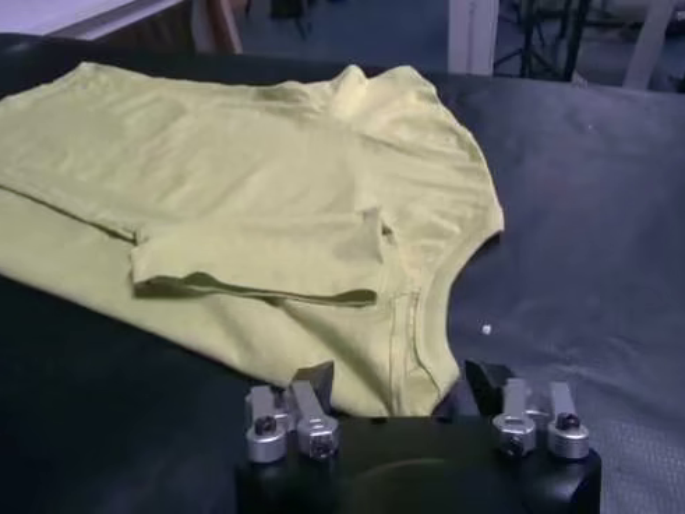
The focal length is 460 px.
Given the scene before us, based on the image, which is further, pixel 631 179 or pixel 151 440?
pixel 631 179

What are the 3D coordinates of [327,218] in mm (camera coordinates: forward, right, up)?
(346, -11, 29)

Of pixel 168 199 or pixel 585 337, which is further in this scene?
pixel 168 199

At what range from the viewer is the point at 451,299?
11.44 inches

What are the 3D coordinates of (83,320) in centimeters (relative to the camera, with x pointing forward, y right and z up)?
(31.3, -16.9, -4.2)

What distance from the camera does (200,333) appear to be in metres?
0.287

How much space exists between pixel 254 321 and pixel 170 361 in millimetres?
54

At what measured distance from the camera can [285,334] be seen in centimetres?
27.4

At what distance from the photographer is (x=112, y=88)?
0.591 meters

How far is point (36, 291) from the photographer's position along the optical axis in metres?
0.338

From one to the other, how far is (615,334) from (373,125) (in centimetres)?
30.3

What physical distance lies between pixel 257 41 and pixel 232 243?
327.8 cm

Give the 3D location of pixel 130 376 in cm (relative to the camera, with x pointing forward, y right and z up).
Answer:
(27.6, -12.3, -7.0)

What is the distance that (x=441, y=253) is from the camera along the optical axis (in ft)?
1.033

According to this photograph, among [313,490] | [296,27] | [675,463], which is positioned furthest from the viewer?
[296,27]

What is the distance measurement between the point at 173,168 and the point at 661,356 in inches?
16.21

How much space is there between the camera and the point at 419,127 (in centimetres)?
45.4

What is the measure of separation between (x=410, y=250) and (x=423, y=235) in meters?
0.020

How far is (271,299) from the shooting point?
0.969 feet

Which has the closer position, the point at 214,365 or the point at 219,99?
the point at 214,365

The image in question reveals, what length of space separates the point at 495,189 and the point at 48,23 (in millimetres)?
931

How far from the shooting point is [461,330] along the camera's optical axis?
10.71 inches

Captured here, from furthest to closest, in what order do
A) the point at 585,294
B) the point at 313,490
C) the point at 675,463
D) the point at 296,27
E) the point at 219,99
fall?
the point at 296,27
the point at 219,99
the point at 585,294
the point at 675,463
the point at 313,490
